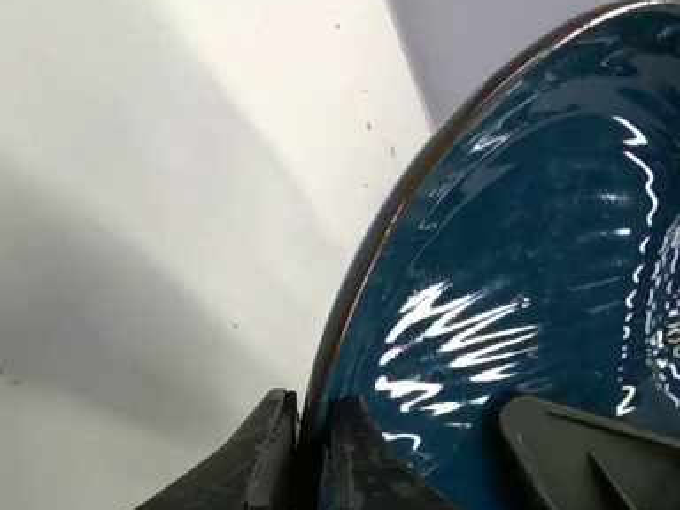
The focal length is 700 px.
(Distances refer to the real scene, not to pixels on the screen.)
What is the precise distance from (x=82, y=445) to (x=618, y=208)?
18.9 cm

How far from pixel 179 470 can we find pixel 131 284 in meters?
0.081

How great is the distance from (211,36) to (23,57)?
0.422 ft

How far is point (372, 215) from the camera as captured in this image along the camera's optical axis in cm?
57.0

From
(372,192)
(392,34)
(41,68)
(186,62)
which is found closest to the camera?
(41,68)

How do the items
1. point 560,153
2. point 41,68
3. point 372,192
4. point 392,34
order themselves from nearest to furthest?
point 560,153, point 41,68, point 372,192, point 392,34

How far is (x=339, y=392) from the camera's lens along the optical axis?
0.134 m

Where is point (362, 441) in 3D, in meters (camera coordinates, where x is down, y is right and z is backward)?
(0.030, 0.004, -0.109)

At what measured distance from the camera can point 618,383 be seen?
219mm

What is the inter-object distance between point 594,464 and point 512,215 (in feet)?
0.262

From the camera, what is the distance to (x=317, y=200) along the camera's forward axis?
1.492 feet

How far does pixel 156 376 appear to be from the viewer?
0.274m

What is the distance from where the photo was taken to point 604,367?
214 millimetres

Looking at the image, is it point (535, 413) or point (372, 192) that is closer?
point (535, 413)

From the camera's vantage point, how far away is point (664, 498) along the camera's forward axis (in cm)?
20.9

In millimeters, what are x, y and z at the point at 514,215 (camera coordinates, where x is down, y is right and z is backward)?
(-10, 45, -180)

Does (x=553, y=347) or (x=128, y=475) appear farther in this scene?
(x=128, y=475)

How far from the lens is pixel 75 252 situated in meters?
0.239

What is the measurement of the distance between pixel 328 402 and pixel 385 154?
1.666ft

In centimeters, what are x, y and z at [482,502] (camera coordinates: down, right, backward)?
(7.0, 4.0, -19.0)

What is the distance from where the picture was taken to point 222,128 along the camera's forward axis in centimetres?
34.5

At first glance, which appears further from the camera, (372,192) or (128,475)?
(372,192)

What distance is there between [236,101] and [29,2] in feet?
0.453
